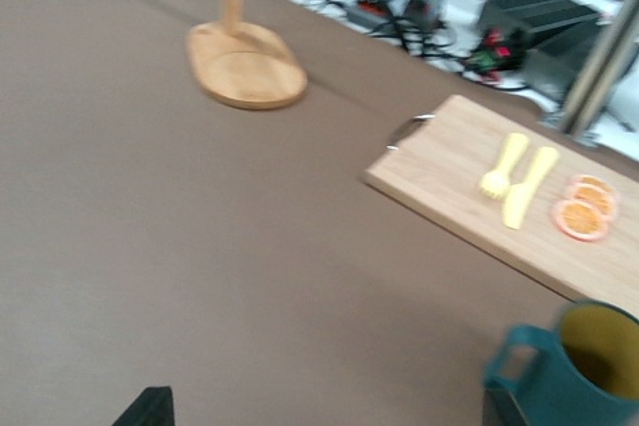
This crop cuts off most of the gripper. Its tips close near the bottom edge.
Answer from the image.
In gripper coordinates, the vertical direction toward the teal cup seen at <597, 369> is down.
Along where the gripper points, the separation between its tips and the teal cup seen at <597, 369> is 0.240 meters.
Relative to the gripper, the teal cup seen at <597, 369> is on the right.
